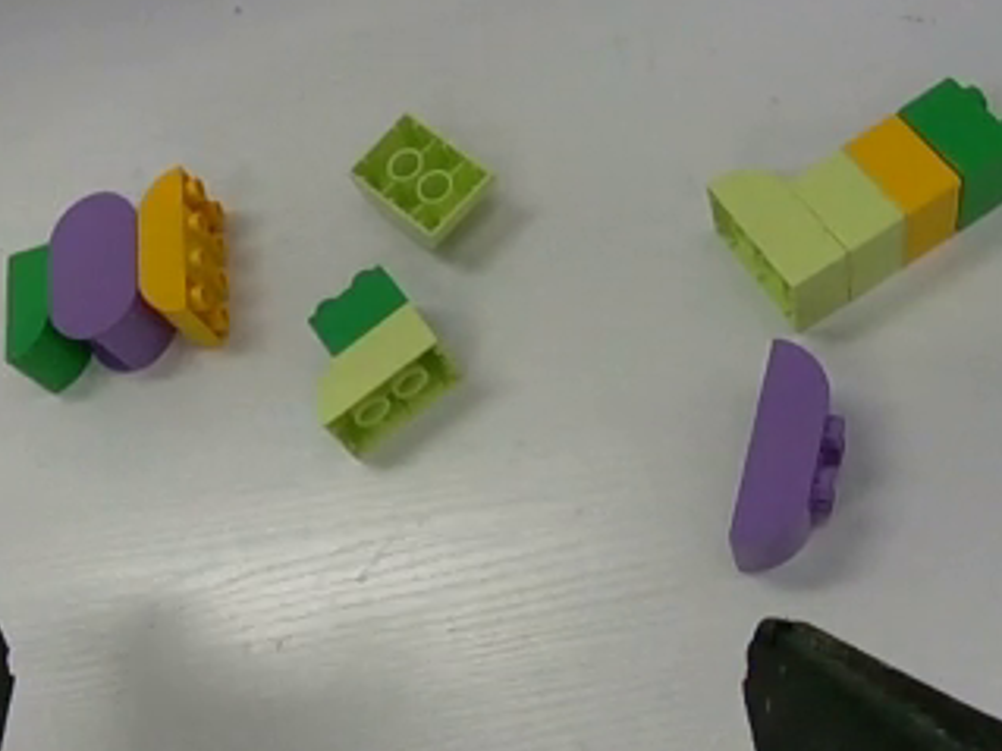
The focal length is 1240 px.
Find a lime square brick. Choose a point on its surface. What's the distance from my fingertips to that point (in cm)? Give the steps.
Where the fingertips would meet: at (369, 646), depth: about 14.9 cm
Lime square brick: at (419, 177), depth: about 43.7 cm
Forward = object depth - fingertip depth = 43.7 - 14.9 = 28.8 cm
Right of the fingertips: about 1.8 cm
Down from the fingertips: about -12.5 cm
Total distance = sqrt(forward^2 + right^2 + down^2) = sqrt(28.8^2 + 1.8^2 + (-12.5)^2) = 31.4 cm
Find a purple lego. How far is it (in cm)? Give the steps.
Position in the image: (796, 438)
Opposite edges: (772, 566), (813, 360)
Apparent span = sqrt((813 - 772)^2 + (566 - 360)^2) = 210 px
True span: about 6.0 cm
Depth = focal length * true span / apparent span = 1240 * 6.0 / 210 = 35.4 cm
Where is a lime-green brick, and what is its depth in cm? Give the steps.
Position in the image: (837, 186)
Opposite edges: (826, 157), (888, 277)
Apparent span = sqrt((888 - 826)^2 + (277 - 157)^2) = 135 px
True span: about 4.1 cm
Depth = focal length * true span / apparent span = 1240 * 4.1 / 135 = 37.7 cm
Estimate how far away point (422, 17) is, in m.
0.487
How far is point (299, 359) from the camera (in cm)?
45.1
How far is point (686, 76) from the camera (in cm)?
43.6
